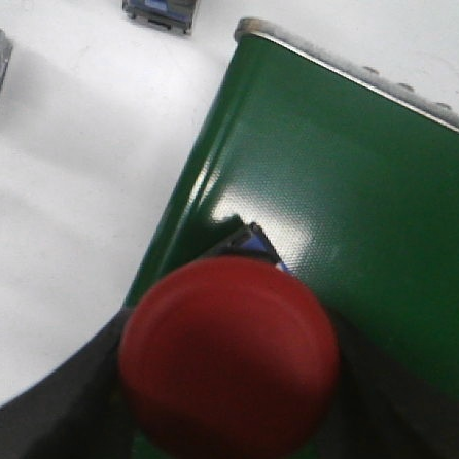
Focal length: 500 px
Measured from the camera, the closer of the green belt located at (391, 248) and the red button located at (228, 360) is the red button.
A straight line from the green belt located at (391, 248) to the red button located at (228, 360) would be 9 cm long.
The red button located at (228, 360) is approximately 4 cm in width.
